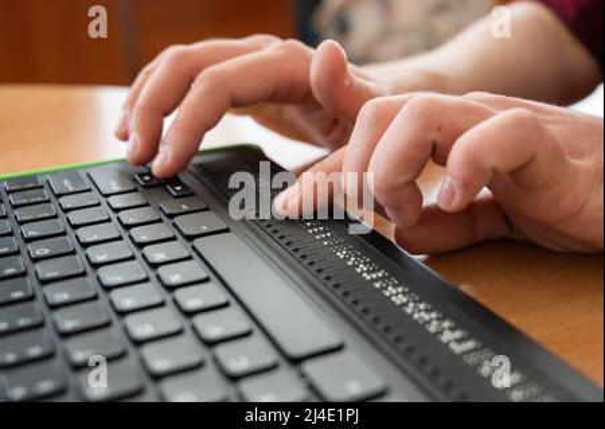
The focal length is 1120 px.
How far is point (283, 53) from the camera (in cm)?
73.6
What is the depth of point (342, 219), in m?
0.592
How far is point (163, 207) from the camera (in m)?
0.608
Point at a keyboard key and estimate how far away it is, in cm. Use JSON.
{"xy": [269, 295], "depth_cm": 50.9}
